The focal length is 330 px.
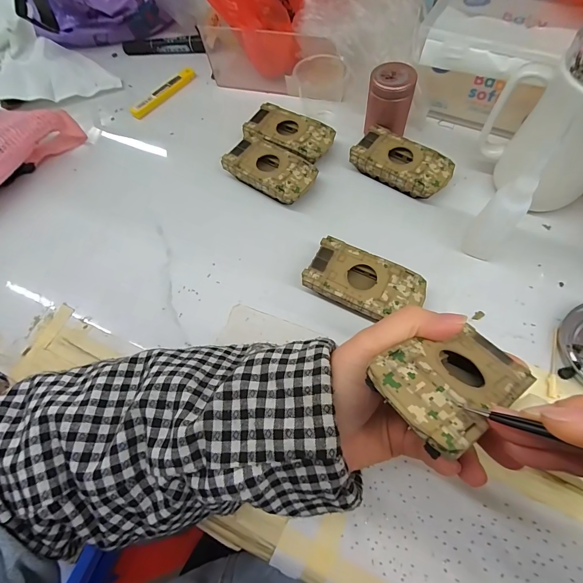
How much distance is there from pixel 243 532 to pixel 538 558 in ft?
0.62

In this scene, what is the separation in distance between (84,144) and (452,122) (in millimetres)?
440

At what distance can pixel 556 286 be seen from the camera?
287 millimetres

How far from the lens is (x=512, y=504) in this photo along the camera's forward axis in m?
0.22

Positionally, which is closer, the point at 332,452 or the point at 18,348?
the point at 332,452

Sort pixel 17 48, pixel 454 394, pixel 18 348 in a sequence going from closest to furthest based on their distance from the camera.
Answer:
pixel 454 394, pixel 18 348, pixel 17 48

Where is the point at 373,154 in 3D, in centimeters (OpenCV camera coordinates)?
(8.3, -13.9, 33.7)

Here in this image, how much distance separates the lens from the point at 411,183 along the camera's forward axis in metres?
0.32

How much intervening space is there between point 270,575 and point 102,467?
209 mm

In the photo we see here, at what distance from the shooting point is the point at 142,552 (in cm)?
62.1

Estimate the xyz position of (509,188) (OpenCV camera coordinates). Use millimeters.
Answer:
(165, -78, 252)

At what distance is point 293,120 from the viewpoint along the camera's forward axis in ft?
1.21

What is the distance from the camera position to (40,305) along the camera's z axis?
0.32 meters

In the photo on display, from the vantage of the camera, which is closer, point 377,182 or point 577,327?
point 577,327

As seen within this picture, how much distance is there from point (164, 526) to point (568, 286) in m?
0.35

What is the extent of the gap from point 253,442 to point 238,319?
146mm

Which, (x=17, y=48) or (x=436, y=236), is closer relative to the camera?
(x=436, y=236)

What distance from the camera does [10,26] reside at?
48.7cm

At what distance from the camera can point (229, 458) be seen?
16.4 cm

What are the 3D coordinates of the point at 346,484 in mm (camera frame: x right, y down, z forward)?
(28, 96, 166)

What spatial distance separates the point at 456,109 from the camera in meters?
0.37

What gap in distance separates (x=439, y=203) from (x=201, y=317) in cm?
25.8

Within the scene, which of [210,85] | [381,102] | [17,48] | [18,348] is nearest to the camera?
[18,348]
